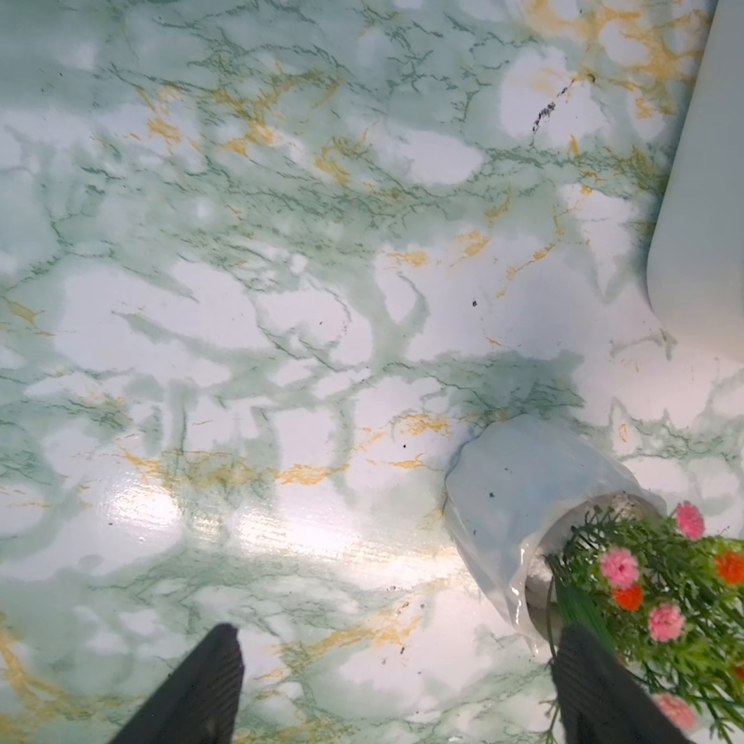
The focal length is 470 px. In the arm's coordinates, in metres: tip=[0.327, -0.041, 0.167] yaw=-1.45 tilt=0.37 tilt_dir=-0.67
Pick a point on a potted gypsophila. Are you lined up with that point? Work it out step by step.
Potted gypsophila: pixel (705, 637)
Spot straight below the gripper: (308, 425)
Error right in the image: about 0.098 m
Error up in the image: about -0.027 m
Image right, in the arm's axes = (cos(yaw), sin(yaw)) = (cos(-1.45), sin(-1.45)) = (0.121, -0.993)
Image up, in the arm's axes = (-sin(yaw), cos(yaw)) = (0.993, 0.121)
Move = error right * image right + error up * image up = 0.098 * (0.121, -0.993) + (-0.027) * (0.993, 0.121) = (-0.015, -0.101) m
Goal = tip + move = (0.327, -0.041) + (-0.015, -0.101) = (0.312, -0.142) m
Distance to move = sqrt((-0.015)^2 + (-0.101)^2) = 0.102 m
Lined up (within 0.02 m)? 0.102 >= 0.02, so no
